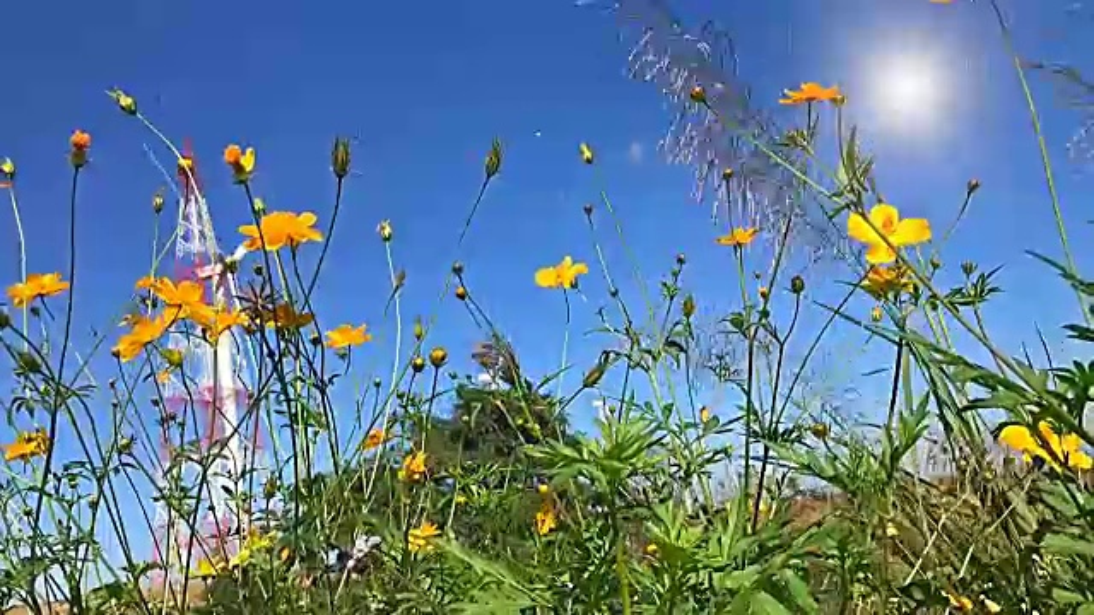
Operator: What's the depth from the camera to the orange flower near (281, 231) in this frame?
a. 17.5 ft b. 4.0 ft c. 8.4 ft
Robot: b.
